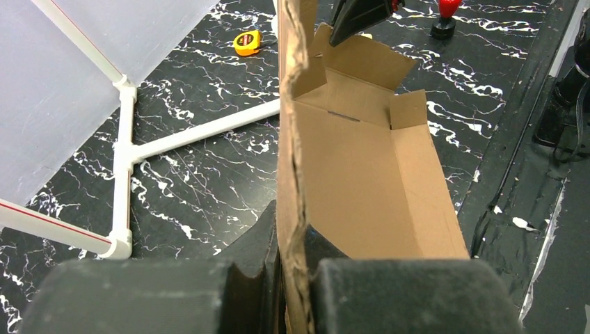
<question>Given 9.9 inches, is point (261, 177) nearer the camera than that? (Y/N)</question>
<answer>N.</answer>
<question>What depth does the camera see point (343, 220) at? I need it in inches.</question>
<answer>Close to 14.3 inches.</answer>
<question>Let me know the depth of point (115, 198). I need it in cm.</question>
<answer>Point (115, 198) sits about 52.3 centimeters away.</answer>
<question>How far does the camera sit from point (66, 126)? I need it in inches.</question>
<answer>Its depth is about 24.2 inches.</answer>
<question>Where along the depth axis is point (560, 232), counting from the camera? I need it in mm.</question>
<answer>The depth is 373 millimeters.</answer>
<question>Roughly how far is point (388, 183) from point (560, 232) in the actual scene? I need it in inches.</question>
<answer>Estimated: 8.5 inches.</answer>
